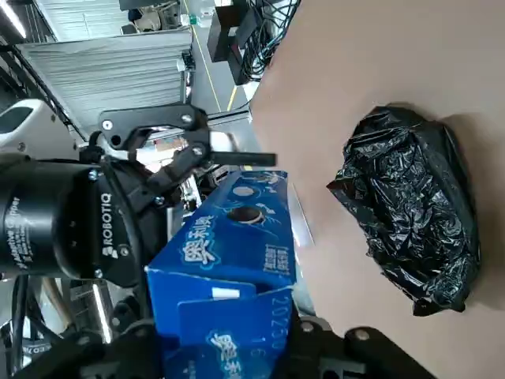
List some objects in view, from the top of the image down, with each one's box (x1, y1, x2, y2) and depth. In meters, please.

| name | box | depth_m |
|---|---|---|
| black cable bundle | [242, 0, 301, 81] | 0.976 |
| black box | [207, 6, 241, 62] | 1.054 |
| black plastic bag | [327, 106, 481, 316] | 0.590 |

